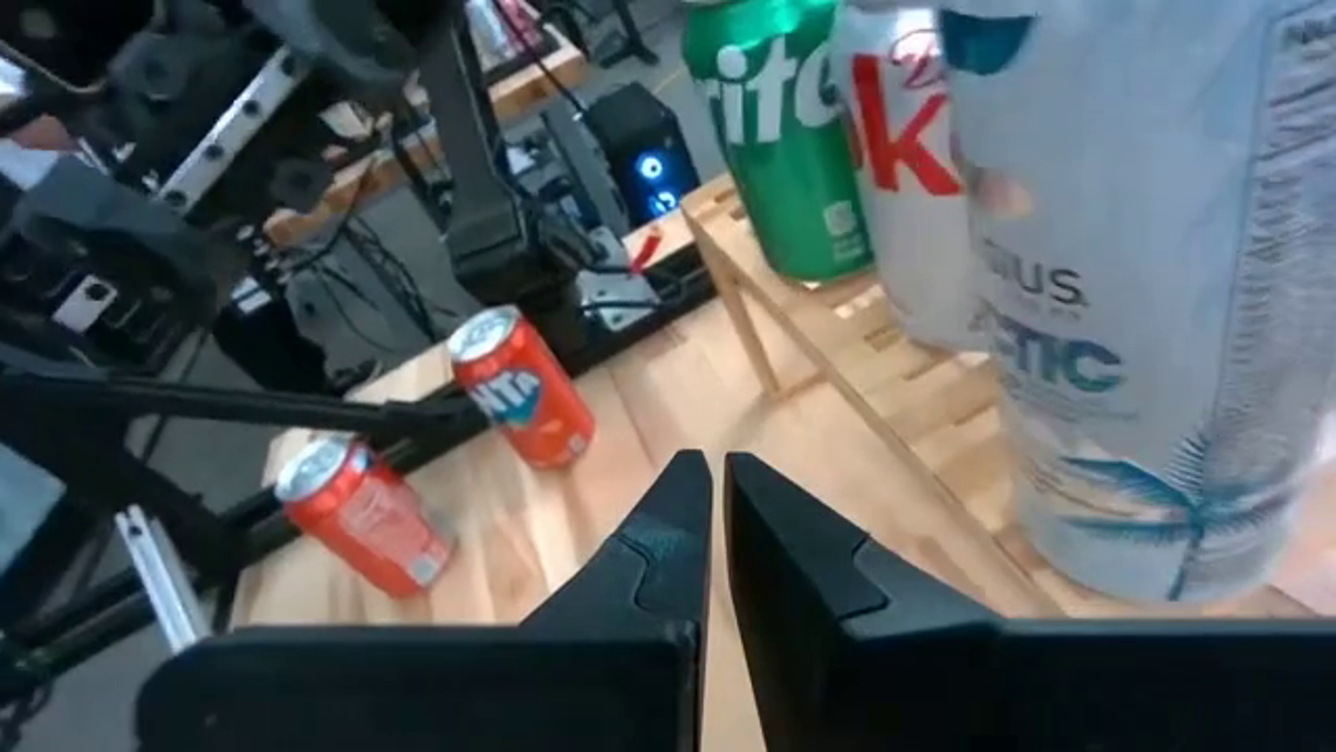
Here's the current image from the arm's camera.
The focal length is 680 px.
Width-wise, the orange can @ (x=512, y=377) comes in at 6.0 centimeters.
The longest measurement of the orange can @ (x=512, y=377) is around 12.9 centimeters.
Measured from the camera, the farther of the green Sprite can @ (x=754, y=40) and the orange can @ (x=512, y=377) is the orange can.
